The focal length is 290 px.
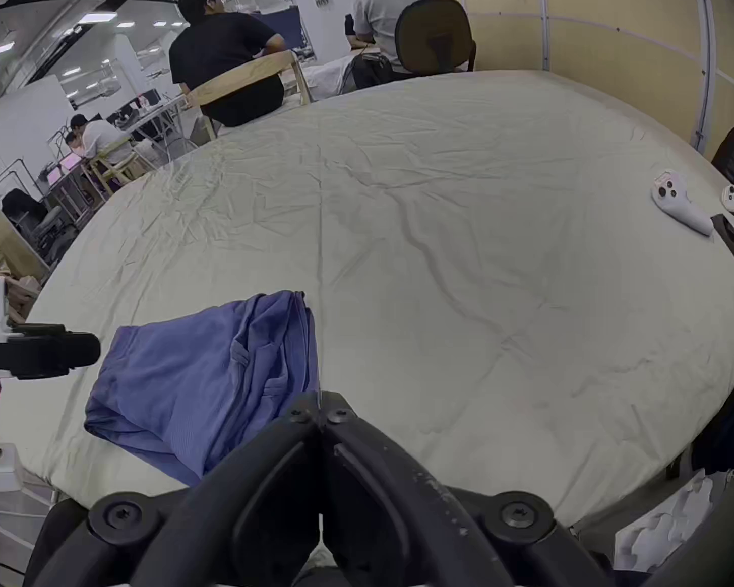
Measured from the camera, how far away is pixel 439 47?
94.6 centimetres

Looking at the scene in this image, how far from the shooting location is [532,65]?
3.785ft

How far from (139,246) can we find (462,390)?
646 mm

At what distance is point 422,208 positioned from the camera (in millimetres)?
359

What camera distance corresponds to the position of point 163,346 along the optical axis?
24.5 centimetres

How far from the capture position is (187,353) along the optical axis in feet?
0.79

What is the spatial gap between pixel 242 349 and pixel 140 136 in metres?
6.84

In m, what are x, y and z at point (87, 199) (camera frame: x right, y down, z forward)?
(-4.137, -1.360, 2.692)

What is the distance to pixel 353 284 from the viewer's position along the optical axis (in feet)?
1.00

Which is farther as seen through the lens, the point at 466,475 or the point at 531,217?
the point at 531,217

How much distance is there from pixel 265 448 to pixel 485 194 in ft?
1.25

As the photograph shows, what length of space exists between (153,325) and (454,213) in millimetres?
400

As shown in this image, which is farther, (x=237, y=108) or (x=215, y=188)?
(x=237, y=108)

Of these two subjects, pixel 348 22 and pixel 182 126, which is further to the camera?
pixel 348 22

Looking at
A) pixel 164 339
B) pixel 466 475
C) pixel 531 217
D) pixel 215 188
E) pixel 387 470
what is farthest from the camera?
pixel 215 188

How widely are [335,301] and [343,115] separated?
0.62 meters

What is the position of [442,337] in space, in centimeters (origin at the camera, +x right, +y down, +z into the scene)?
(6.7, 3.9, 24.7)

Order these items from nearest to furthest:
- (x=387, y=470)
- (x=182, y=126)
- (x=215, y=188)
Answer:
(x=387, y=470), (x=215, y=188), (x=182, y=126)

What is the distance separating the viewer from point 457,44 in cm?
94.4

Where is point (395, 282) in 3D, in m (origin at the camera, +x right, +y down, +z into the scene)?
(0.030, -0.011, 0.295)

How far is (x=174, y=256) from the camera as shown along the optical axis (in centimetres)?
41.9

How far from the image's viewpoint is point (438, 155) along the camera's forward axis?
439 mm

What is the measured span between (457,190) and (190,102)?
1287mm
